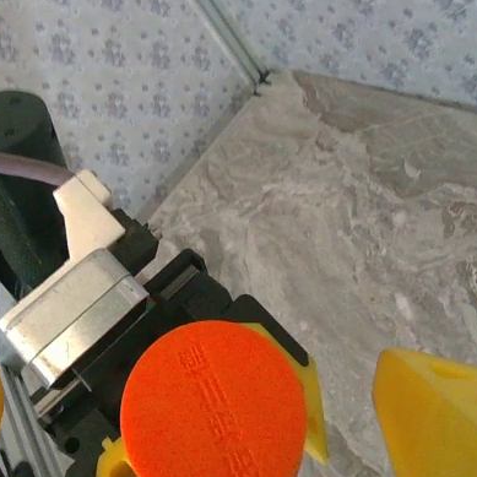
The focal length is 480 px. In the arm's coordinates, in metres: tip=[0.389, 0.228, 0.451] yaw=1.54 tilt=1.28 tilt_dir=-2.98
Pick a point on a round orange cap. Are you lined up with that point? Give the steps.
Round orange cap: at (211, 402)
Going straight down, the gripper lands at: (282, 439)
Offset right in the picture: about -0.014 m
Offset up in the picture: about 0.010 m
Picture right, in the arm's axes = (cos(yaw), sin(yaw)) = (cos(1.54), sin(1.54)) = (0.031, 1.000)
Picture up, in the arm's axes = (-sin(yaw), cos(yaw)) = (-1.000, 0.031)
Move = offset right * picture right + offset up * picture up = -0.014 * (0.031, 1.000) + 0.010 * (-1.000, 0.031) = (-0.010, -0.014) m
Goal = tip + move = (0.389, 0.228) + (-0.010, -0.014) = (0.379, 0.214) m
Distance to move = sqrt((-0.010)^2 + (-0.014)^2) = 0.017 m
Lined up (within 0.02 m)? 0.017 < 0.02, so yes
